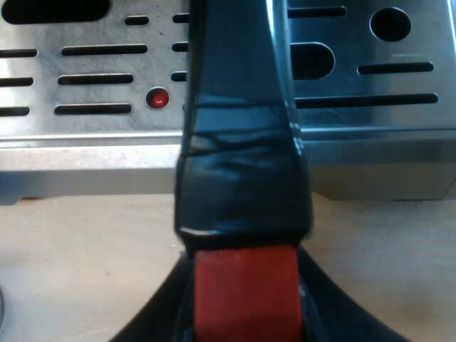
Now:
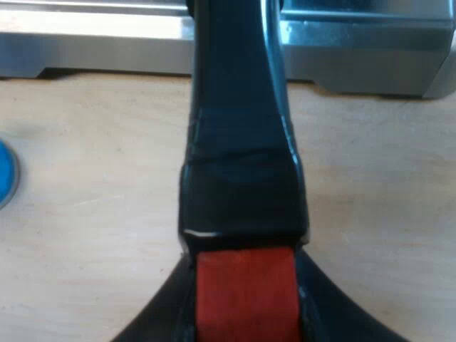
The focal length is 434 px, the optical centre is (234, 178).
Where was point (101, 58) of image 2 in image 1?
[81, 186]
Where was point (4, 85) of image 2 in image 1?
out of view
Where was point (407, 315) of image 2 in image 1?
out of view
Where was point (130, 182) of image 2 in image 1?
[122, 310]
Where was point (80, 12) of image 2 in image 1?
[53, 145]
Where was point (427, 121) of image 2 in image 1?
[447, 221]
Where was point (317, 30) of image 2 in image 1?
[315, 149]
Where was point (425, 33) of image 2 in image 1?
[439, 145]
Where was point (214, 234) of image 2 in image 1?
moved
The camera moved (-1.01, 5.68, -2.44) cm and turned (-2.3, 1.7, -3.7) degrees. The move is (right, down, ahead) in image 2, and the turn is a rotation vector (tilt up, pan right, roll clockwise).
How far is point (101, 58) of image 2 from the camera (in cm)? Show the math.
In image 1: (81, 186)
Lens distortion: small
Without the rotation = (81, 186) rotated by (2.3, -1.7, 3.7) degrees = (67, 158)
Disparity in y = 158 - 58 = 100 px
Pixels from centre = 158 - 178 = -20 px
Depth = (focal length × move down - pixels from centre × move ahead) / disparity = (434 × 5.68 - (-20) × (-2.44)) / 100 = (2465.12 - 48.8) / 100 = 2416.32 / 100 = 24.2 cm
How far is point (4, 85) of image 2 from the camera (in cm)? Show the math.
In image 1: out of view, so can't triangulate
Estimated depth ≈ 28.2 cm
